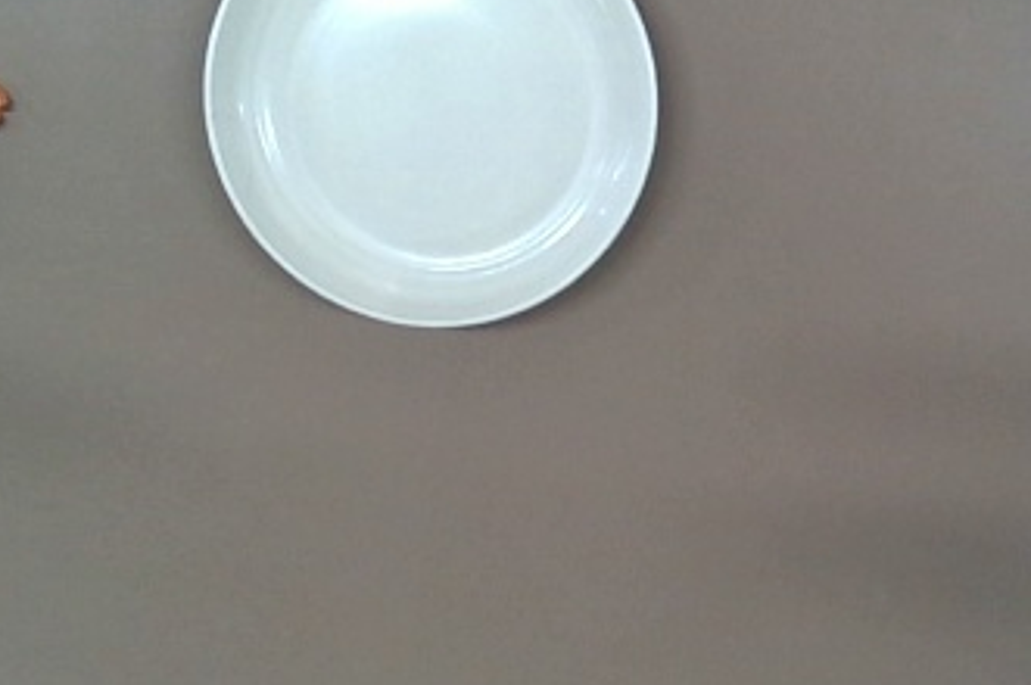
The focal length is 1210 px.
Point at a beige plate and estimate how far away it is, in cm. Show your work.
Pixel: (431, 101)
Edge pixels: (204, 99), (658, 99)
Apparent span = 658 − 204 = 454 px
Real span ≈ 20.0 cm
Depth = focal length × real span ÷ apparent span = 1210 × 20.0 ÷ 454 = 53.3 cm
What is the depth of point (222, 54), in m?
0.526
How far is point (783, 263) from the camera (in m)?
0.566
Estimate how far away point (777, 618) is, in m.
0.599
